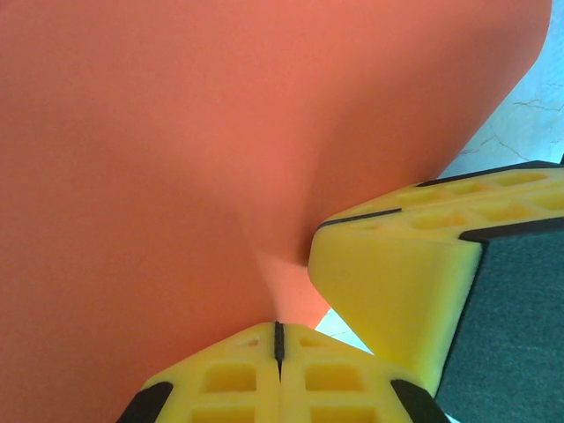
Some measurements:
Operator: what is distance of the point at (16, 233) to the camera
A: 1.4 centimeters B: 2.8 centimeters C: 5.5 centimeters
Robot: C
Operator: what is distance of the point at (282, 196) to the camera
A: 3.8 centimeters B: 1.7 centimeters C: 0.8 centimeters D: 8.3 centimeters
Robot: D
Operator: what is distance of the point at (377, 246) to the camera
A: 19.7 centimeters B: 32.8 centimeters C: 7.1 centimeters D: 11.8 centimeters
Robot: C
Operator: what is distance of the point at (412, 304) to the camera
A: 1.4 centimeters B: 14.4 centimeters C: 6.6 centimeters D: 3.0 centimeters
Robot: C
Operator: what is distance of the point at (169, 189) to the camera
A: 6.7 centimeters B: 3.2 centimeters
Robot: A
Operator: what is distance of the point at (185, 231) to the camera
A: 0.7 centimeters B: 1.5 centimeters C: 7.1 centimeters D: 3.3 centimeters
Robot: C
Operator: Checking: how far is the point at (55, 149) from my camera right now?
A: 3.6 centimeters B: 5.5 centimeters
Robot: B
